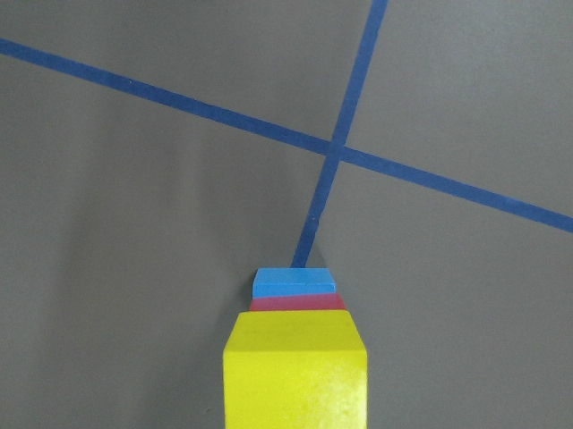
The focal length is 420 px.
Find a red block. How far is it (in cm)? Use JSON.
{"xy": [325, 301], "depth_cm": 22.1}
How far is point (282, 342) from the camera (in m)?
0.157
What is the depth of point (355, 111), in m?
0.283
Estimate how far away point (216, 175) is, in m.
0.286
